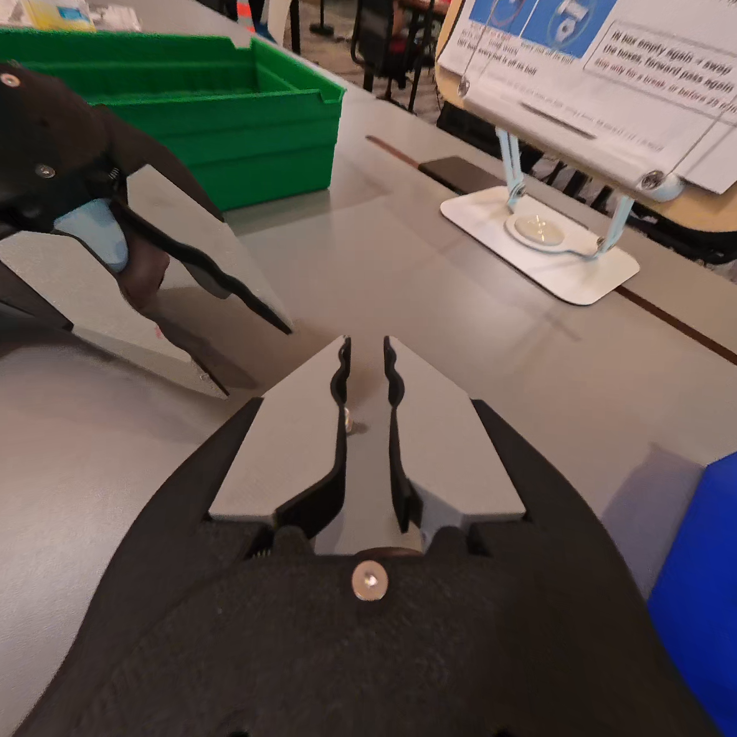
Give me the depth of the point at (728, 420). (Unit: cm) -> 26.2 cm
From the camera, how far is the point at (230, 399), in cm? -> 21.5 cm
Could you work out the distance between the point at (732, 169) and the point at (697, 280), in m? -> 0.268 m
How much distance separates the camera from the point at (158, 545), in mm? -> 58 mm
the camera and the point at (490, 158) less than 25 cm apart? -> No
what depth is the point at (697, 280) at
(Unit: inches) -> 15.4 in
